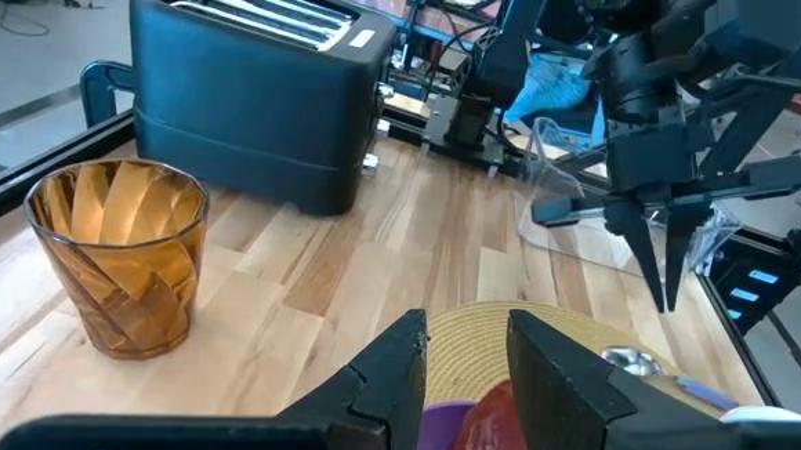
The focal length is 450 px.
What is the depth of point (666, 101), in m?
0.32
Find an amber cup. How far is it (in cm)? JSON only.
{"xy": [115, 209], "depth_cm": 30.0}
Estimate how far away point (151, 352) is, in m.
0.31
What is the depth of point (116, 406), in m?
0.29
